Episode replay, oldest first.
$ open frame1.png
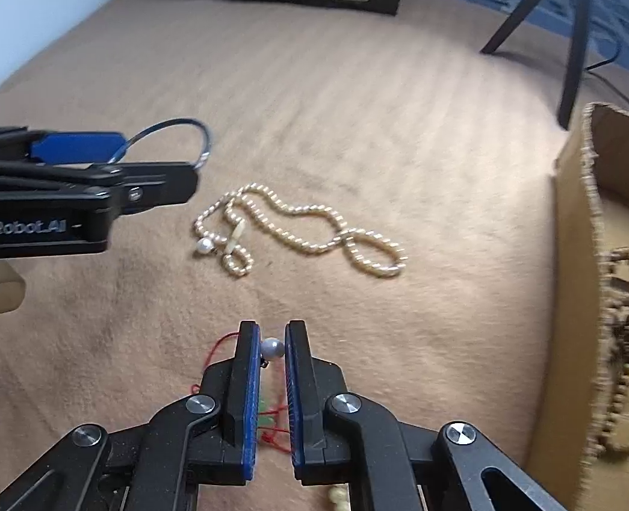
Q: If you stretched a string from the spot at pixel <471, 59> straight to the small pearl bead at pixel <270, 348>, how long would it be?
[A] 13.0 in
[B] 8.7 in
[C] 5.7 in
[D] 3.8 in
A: [A] 13.0 in
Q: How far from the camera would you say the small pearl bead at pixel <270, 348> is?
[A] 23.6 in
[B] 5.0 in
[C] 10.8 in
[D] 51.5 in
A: [B] 5.0 in
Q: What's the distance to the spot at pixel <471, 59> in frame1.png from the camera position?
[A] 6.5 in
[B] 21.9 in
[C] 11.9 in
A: [C] 11.9 in
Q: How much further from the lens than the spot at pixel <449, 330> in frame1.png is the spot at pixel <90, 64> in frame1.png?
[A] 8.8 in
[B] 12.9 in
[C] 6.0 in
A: [C] 6.0 in
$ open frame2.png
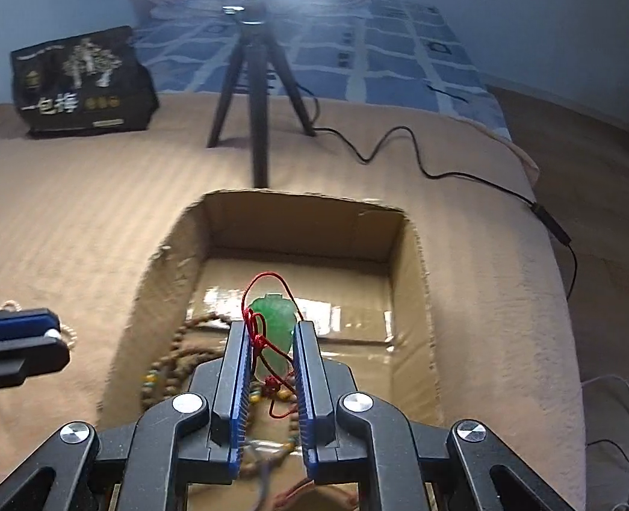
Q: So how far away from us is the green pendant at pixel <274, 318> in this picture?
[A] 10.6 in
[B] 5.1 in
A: [B] 5.1 in
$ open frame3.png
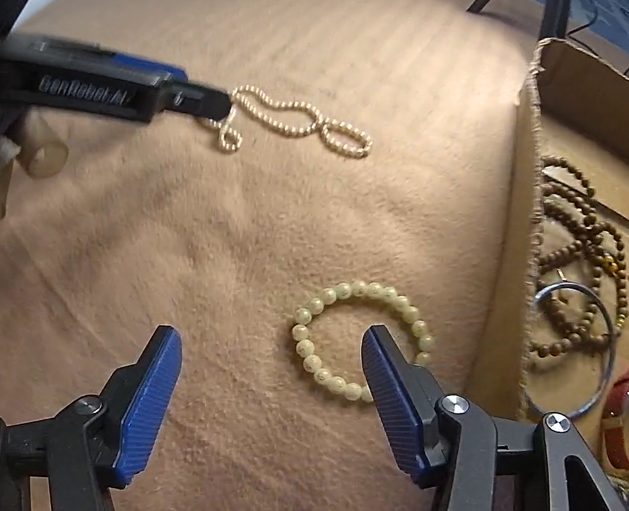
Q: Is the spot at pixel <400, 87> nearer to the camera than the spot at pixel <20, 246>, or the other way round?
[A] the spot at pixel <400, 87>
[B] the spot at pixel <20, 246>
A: [B] the spot at pixel <20, 246>
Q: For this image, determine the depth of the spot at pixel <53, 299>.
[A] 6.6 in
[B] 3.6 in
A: [A] 6.6 in
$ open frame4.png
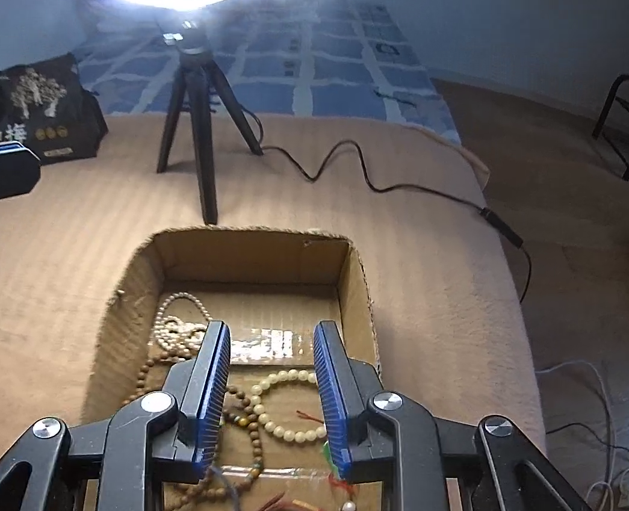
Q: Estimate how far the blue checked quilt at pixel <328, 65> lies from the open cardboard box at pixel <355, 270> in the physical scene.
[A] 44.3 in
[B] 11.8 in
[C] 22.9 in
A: [C] 22.9 in
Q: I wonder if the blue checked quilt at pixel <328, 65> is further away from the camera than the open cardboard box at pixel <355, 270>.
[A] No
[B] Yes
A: [B] Yes
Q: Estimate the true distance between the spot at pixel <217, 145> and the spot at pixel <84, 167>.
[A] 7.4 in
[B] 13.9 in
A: [A] 7.4 in
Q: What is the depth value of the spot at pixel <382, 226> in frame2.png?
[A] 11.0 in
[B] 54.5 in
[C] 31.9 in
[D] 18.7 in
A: [A] 11.0 in
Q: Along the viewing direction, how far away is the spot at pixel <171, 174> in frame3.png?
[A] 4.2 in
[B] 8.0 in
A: [B] 8.0 in
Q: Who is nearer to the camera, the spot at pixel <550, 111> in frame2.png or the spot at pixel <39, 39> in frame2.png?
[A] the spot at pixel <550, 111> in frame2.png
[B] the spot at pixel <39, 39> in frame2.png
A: [B] the spot at pixel <39, 39> in frame2.png
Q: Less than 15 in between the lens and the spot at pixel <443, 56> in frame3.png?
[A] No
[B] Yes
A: [B] Yes
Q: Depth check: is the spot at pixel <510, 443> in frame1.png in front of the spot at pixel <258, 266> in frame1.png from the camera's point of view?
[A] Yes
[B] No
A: [A] Yes
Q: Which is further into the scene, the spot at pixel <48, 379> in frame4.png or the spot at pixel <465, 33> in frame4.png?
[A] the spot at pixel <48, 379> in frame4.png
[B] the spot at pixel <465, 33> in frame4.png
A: [B] the spot at pixel <465, 33> in frame4.png
